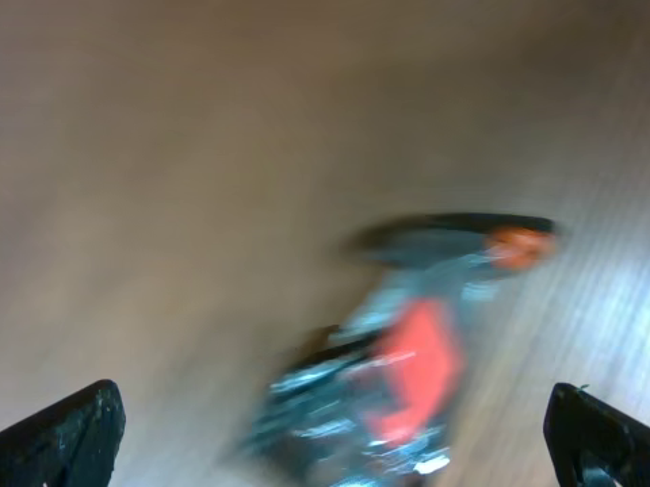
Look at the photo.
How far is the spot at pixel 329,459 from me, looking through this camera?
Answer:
178 mm.
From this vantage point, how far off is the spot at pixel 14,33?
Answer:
206 mm.
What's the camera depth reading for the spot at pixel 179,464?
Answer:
181 mm.
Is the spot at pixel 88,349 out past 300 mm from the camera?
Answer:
No.
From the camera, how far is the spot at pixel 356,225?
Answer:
192 mm.
